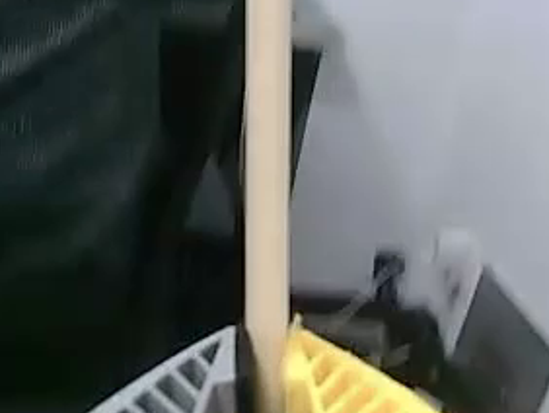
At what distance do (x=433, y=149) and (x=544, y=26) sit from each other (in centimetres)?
43.7

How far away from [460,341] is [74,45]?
3.996 feet

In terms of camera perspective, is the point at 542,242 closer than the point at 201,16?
No

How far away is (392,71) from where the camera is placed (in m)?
1.734

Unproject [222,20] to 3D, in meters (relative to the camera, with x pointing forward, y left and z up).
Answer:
(0.634, 0.037, 0.133)

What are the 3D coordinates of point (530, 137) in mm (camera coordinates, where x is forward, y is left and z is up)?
(1413, -413, 112)

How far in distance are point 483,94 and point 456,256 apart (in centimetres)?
31.9

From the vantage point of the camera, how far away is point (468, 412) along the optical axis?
1.567 m

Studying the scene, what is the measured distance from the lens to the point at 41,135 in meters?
0.647

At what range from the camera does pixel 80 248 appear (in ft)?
2.344

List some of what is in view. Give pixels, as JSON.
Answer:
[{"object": "chopstick", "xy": [271, 26]}]

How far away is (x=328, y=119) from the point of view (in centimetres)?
181.6

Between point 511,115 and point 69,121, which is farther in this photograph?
point 511,115

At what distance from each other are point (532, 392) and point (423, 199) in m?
0.516

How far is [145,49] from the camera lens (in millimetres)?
644

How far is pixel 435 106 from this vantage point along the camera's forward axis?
1.724 metres

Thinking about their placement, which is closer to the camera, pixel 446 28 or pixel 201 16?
pixel 201 16

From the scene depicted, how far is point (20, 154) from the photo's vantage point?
0.649m
